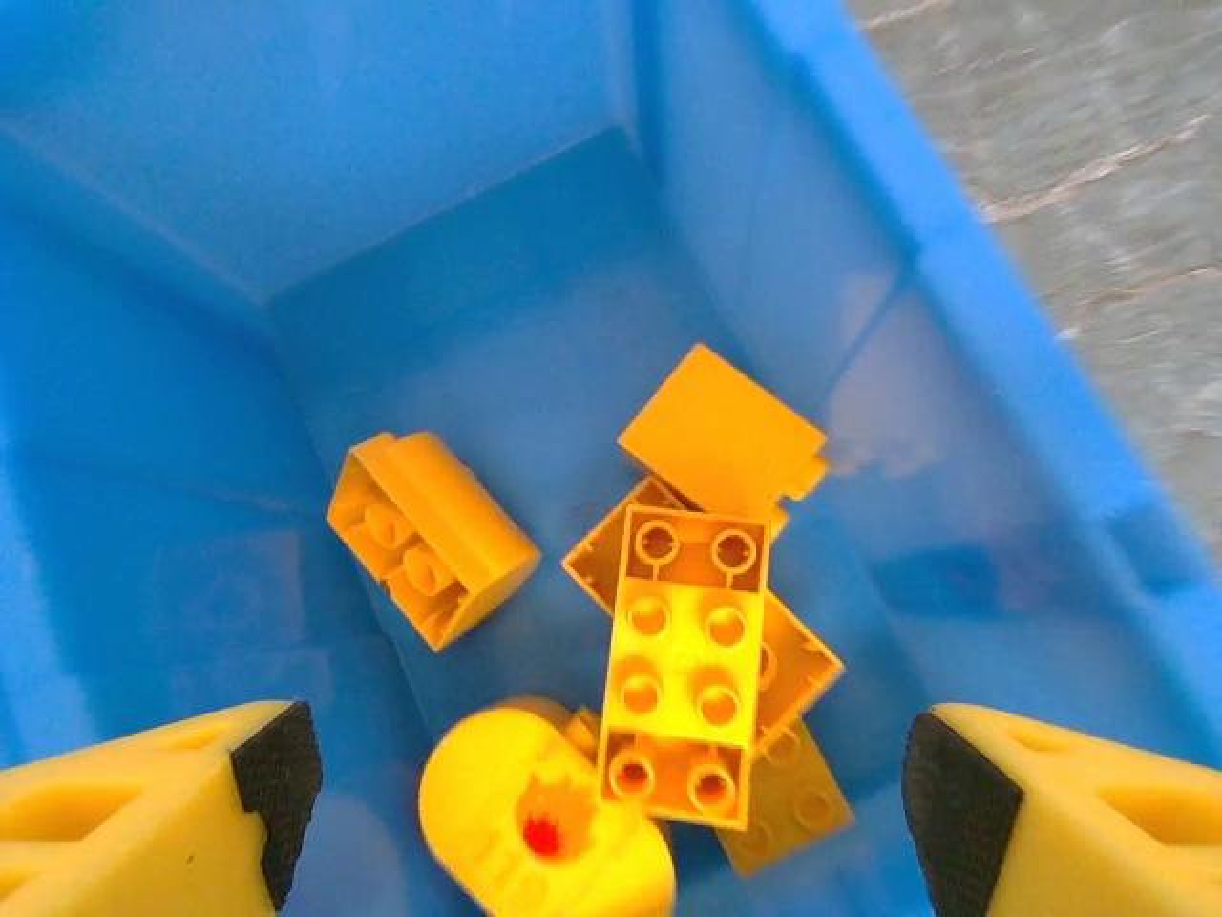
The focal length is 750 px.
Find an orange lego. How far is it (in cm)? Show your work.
Location: (413, 514)
Edge pixels: (371, 572), (478, 483)
Size in the image = sqrt((478 - 371)^2 + (572 - 483)^2) = 139 px
Real size: about 3.5 cm
Depth = focal length * real size / size in the image = 750 * 3.5 / 139 = 18.9 cm
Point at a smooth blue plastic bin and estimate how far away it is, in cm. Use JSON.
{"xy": [308, 228], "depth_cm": 21.0}
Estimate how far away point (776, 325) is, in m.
0.18
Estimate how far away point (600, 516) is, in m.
0.21
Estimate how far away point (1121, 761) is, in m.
0.07
